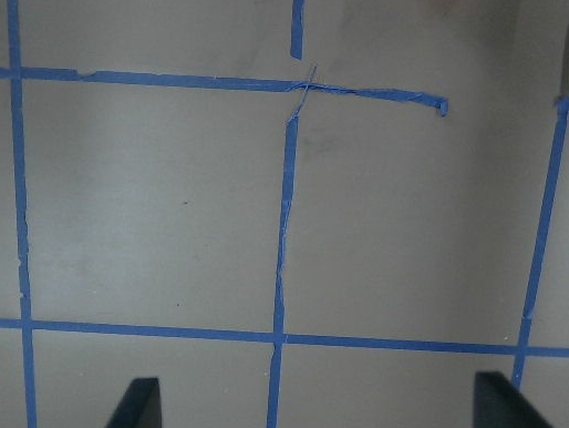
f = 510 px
Find the depth of pixel (x=475, y=64). 17.6 inches
Work out how far pixel (x=286, y=98) is from the camera's viewpoint. 17.9 inches
Quick one: depth of pixel (x=436, y=52)? 17.5 inches
Is pixel (x=469, y=124) in excess of 9 inches from the lens? yes
Give the depth of pixel (x=345, y=118) relative to the camera. 18.0 inches
